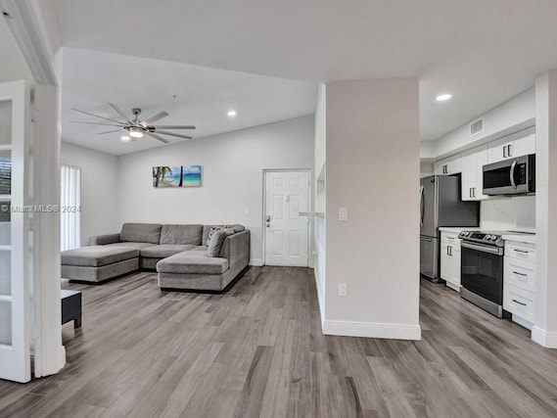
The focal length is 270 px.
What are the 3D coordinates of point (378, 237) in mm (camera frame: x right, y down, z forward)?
(927, 265, 2559)

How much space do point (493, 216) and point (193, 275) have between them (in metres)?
4.41

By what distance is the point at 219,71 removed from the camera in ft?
10.2

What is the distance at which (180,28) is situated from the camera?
1.86 meters

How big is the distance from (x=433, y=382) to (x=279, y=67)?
106 inches

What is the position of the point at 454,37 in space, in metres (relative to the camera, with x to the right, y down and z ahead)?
(1.24, -1.21, 1.96)

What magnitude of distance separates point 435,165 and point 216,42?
15.6 feet

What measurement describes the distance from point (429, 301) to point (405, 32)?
307 centimetres

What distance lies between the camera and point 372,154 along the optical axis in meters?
2.55

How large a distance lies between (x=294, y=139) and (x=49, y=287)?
4637mm

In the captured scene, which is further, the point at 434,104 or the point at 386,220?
the point at 434,104

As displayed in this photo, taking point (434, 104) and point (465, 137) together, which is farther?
point (465, 137)

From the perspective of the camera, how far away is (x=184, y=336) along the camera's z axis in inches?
95.5

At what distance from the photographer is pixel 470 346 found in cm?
240

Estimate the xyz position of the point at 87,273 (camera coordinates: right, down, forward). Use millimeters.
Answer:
(-2964, 1001, 4023)

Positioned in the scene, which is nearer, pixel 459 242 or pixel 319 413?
pixel 319 413

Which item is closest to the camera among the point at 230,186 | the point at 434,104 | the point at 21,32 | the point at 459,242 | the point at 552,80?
the point at 21,32

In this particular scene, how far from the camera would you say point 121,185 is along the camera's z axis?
20.4 ft

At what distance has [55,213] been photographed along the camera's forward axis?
179cm

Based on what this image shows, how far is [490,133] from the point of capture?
340cm

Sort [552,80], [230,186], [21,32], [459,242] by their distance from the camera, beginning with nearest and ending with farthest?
[21,32] → [552,80] → [459,242] → [230,186]

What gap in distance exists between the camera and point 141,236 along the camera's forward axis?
579cm

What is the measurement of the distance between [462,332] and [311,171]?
3599mm
